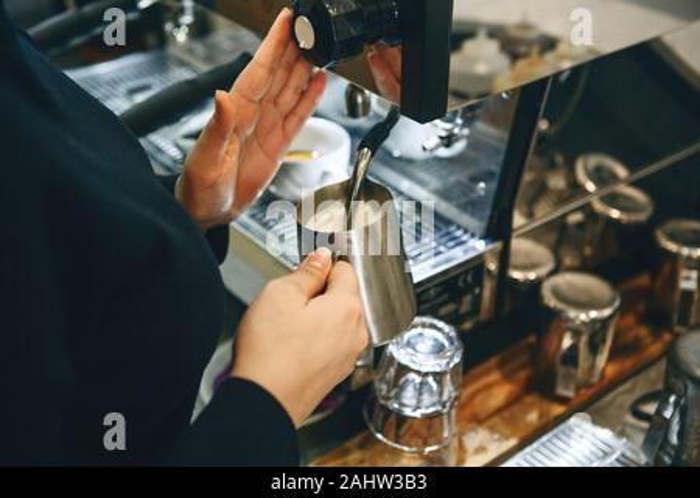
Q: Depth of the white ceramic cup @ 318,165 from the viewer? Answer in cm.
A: 109.3 cm
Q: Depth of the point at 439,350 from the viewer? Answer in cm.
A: 101.4 cm
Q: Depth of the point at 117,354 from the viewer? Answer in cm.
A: 75.7 cm
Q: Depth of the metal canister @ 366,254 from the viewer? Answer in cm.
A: 85.0 cm
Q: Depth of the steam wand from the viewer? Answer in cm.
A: 85.4 cm
